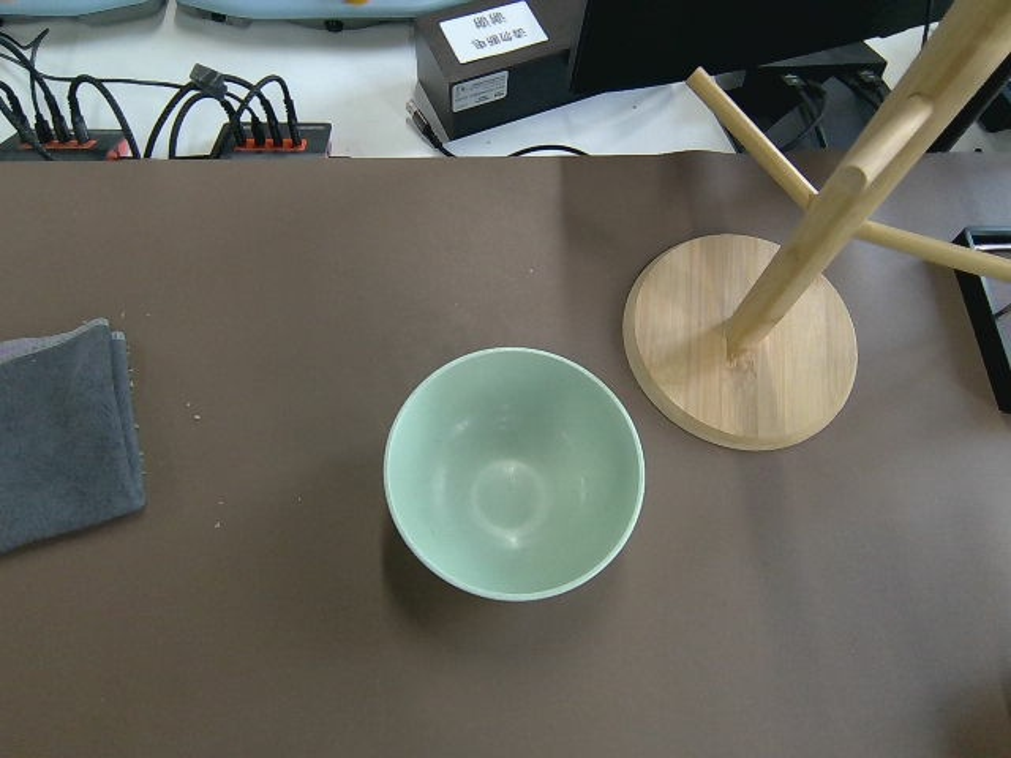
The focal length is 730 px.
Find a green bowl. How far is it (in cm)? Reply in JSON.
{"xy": [514, 474], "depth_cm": 41.9}
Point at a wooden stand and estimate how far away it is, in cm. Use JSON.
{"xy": [738, 330], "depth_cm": 44.4}
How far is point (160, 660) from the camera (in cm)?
38.2
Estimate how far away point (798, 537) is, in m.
0.427
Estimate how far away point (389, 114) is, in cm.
66.1
